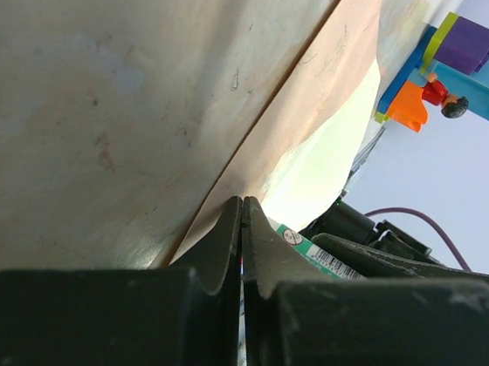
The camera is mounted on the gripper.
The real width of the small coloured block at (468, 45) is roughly 3.9 cm.
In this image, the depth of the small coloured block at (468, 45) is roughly 34.5 cm.
